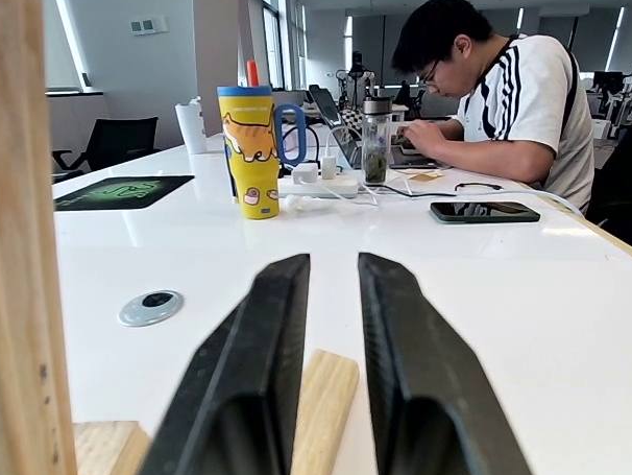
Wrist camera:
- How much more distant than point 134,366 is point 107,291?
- ~10.9 cm
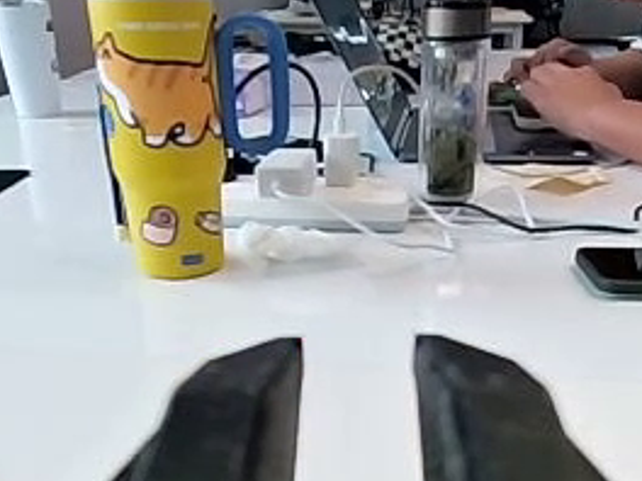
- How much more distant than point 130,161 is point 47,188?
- ~28.9 cm
